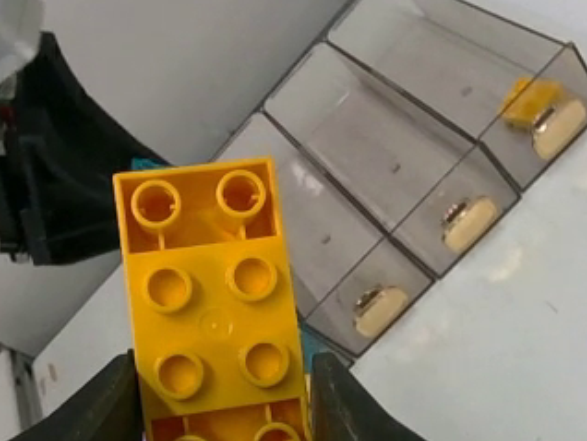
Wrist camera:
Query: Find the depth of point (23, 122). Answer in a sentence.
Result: The scene depth at point (23, 122) is 0.346 meters.
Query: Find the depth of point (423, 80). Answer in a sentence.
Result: The scene depth at point (423, 80) is 0.616 meters.
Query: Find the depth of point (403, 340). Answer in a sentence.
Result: The scene depth at point (403, 340) is 0.497 meters.
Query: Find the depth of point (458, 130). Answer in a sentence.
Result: The scene depth at point (458, 130) is 0.553 meters.
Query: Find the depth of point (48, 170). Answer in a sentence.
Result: The scene depth at point (48, 170) is 0.364 meters.
